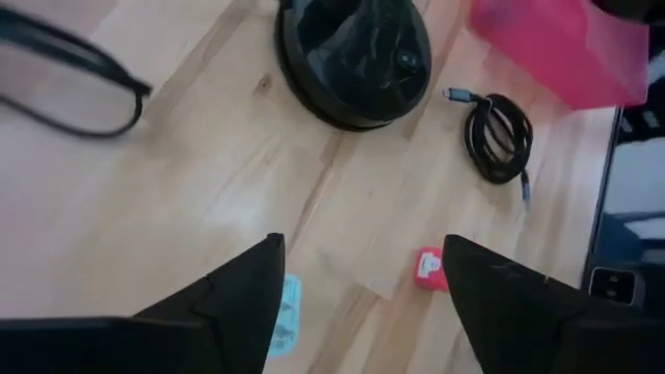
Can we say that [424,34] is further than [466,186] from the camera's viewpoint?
No

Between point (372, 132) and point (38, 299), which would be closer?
point (38, 299)

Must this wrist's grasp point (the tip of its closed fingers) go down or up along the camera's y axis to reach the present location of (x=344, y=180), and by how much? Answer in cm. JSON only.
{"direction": "up", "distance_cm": 2.6}

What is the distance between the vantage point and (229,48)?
21.6 cm

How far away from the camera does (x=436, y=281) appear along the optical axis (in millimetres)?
266

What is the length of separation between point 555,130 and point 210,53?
15.74 inches

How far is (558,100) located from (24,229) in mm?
517

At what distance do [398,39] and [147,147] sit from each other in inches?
7.39

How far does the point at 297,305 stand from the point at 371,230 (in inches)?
3.81

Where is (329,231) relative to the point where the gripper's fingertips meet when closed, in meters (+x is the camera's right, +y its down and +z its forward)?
(-0.014, 0.011, 0.134)

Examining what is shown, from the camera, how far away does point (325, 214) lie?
0.797 feet

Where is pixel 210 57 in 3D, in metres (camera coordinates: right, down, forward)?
(-0.078, -0.083, 0.210)

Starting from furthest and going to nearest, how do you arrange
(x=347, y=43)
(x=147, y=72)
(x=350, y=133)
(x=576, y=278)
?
(x=576, y=278)
(x=350, y=133)
(x=347, y=43)
(x=147, y=72)

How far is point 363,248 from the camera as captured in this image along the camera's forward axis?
0.257m

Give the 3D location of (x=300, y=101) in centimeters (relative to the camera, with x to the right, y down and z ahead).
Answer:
(-2.5, -6.3, 23.9)

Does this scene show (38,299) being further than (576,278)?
No

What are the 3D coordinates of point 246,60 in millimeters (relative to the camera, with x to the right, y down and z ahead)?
(-59, -85, 221)

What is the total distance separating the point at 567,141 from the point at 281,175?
1.268ft

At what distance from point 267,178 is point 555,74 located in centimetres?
36.1

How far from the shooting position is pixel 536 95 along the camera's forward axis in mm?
393

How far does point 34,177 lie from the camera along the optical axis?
164 mm

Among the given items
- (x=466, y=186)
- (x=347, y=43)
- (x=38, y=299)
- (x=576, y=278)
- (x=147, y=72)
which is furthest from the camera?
(x=576, y=278)

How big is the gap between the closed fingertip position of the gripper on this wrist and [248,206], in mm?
125

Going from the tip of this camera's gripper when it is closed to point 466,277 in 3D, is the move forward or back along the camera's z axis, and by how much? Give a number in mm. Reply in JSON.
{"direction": "back", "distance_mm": 19}

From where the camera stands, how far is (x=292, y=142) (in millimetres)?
234

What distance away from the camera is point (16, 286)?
0.519ft

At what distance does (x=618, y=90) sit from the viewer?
0.385 m
